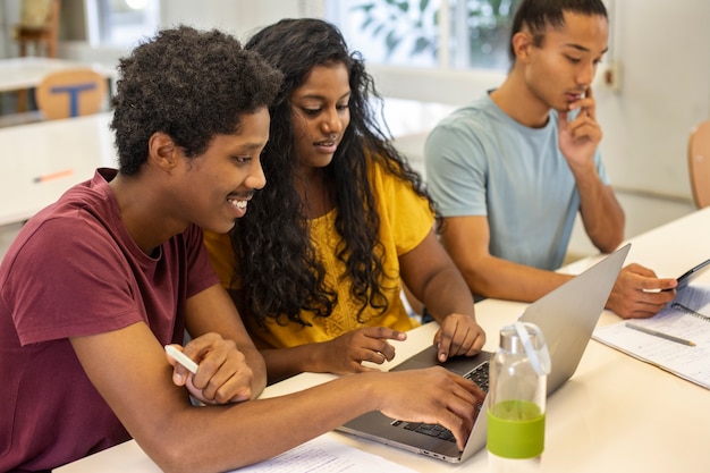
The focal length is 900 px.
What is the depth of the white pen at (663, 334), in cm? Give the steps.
Opposite edges: (625, 324), (695, 345)
Actual span across the line of sight ≈ 12.6 cm
Span in pixels = √((695 - 625)² + (345 - 324)²) = 73 px
Depth = focal length · actual span / span in pixels = 900 · 12.6 / 73 = 155.3 cm
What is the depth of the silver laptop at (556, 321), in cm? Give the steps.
Opposite edges: (339, 427), (622, 265)
Actual span across the line of sight ≈ 43.3 cm
Span in pixels = √((622 - 339)² + (427 - 265)²) = 326 px
Depth = focal length · actual span / span in pixels = 900 · 43.3 / 326 = 119.5 cm
